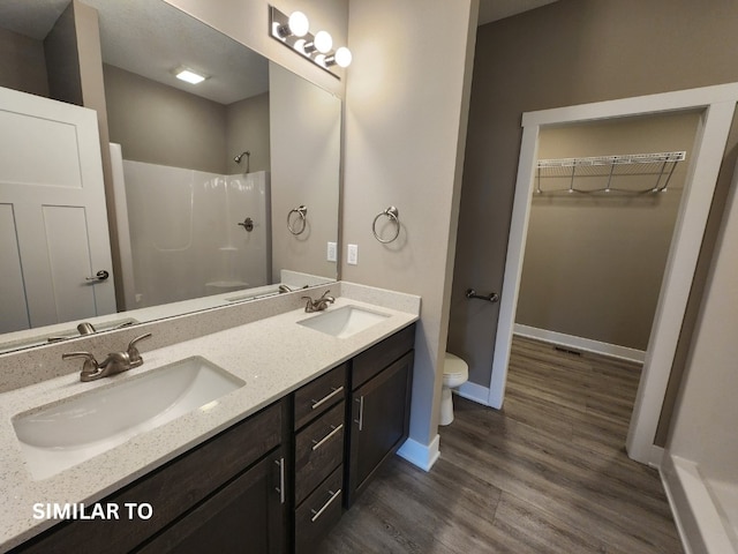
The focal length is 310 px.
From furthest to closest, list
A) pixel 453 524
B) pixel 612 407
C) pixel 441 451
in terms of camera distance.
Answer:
pixel 612 407 → pixel 441 451 → pixel 453 524

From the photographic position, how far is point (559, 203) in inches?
135

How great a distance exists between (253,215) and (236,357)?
27.8 inches

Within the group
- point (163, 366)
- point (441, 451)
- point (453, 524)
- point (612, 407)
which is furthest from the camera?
point (612, 407)

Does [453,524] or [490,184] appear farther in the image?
[490,184]

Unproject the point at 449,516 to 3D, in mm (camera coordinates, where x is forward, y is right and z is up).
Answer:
(1467, 382, -1141)

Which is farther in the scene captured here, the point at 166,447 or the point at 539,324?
the point at 539,324

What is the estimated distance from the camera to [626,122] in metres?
2.99

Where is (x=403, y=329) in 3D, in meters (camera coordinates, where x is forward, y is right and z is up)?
(1.54, 0.17, -0.26)

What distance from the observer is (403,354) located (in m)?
1.59

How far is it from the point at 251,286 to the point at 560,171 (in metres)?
3.49

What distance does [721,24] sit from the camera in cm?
150

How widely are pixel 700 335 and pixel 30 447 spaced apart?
104 inches

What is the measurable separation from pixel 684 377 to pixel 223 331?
93.8 inches

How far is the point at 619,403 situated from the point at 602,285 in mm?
1324

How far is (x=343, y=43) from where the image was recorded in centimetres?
172

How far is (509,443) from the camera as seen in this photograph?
1966mm

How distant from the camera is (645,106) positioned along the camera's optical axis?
167cm

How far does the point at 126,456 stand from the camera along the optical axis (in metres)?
0.64

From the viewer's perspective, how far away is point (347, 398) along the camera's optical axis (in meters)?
1.25

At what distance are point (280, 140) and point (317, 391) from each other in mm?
1233

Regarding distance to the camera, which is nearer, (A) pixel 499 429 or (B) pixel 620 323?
(A) pixel 499 429

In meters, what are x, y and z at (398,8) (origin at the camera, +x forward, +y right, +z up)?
(1.54, 0.15, 1.34)
